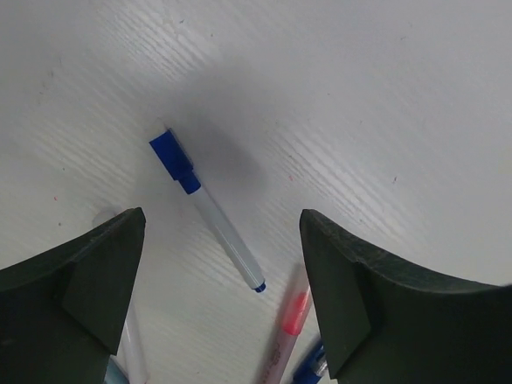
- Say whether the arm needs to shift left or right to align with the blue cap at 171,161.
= left
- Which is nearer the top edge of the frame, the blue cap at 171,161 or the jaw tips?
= the blue cap at 171,161
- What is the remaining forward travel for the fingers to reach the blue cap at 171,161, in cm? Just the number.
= 3.2
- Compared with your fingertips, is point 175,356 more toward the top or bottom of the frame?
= bottom
